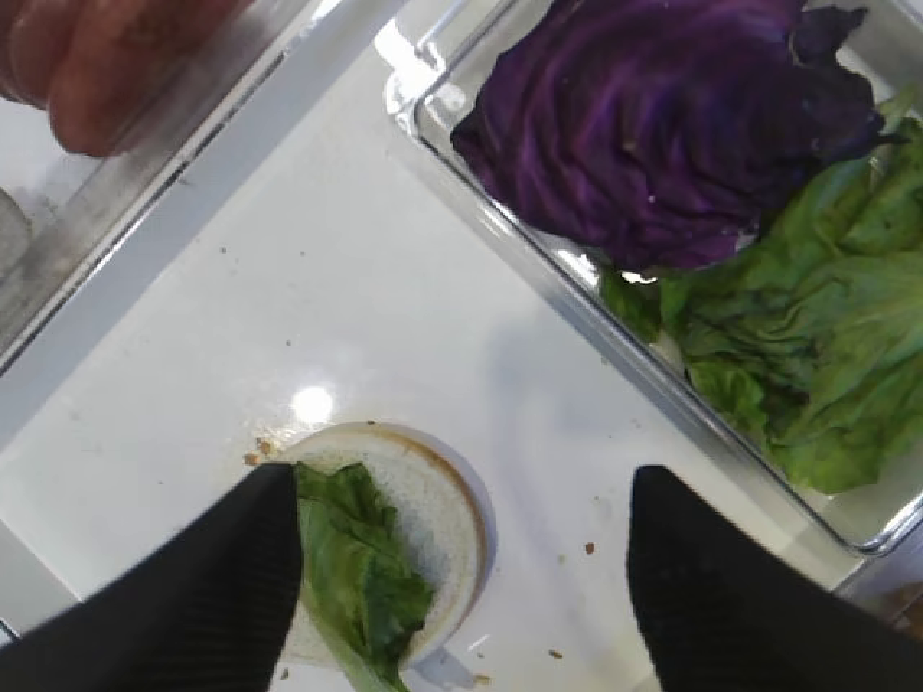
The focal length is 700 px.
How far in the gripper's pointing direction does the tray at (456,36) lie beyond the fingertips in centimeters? Around 17.7 cm forward.
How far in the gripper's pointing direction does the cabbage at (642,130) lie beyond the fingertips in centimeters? Around 11.3 cm forward.
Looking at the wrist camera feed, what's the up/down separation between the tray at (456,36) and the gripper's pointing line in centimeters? The tray at (456,36) is 7.7 cm up.
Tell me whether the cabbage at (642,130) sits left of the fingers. nope
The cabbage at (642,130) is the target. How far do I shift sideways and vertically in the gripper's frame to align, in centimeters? It's 5.2 cm right and 5.1 cm up in the gripper's frame.
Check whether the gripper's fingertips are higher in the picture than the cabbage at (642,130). Nope.
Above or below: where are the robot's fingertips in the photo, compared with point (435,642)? In the photo, the robot's fingertips are above point (435,642).
